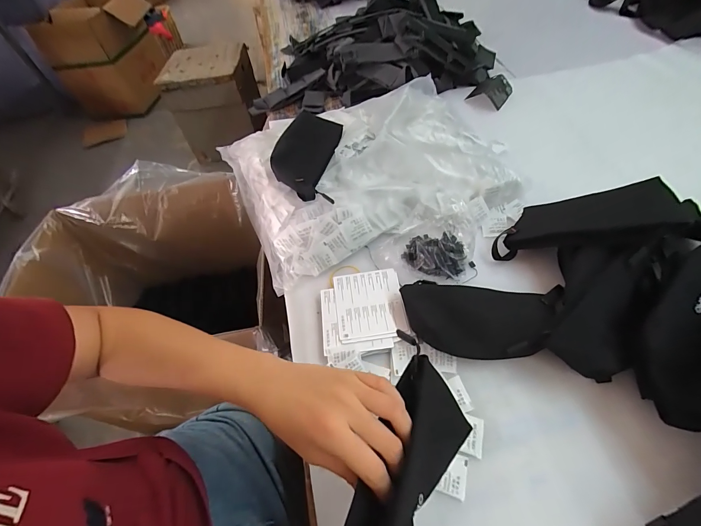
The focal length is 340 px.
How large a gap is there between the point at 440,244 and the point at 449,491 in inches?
11.62

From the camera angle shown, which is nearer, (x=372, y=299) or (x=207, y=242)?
(x=372, y=299)

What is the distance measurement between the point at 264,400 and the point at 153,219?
32.65 inches

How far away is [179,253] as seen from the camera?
1088mm

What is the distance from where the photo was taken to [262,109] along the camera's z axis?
2.764 ft

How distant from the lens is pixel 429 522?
322mm

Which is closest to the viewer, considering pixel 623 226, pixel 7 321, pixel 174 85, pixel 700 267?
pixel 7 321

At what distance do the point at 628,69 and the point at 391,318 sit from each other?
867 millimetres

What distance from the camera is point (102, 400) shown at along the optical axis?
0.687 meters

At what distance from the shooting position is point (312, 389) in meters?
0.251

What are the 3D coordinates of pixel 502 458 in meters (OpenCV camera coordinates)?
(0.160, 0.207, 0.354)

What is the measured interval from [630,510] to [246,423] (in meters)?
0.423

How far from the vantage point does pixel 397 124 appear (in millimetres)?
662

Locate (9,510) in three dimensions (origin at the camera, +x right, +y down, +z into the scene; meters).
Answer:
(-0.178, 0.129, 0.175)

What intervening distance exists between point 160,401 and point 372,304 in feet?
1.741

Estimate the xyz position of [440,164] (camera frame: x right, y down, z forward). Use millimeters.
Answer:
(144, -158, 537)

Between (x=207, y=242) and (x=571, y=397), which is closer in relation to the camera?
(x=571, y=397)

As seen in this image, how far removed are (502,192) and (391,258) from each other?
0.225m

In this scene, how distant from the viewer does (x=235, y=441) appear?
0.408 m

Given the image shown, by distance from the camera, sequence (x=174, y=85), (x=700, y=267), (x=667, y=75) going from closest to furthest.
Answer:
(x=700, y=267) < (x=667, y=75) < (x=174, y=85)

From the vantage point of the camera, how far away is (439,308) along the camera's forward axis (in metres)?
0.437

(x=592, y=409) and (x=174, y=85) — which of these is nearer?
(x=592, y=409)

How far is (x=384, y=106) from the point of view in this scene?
691 millimetres
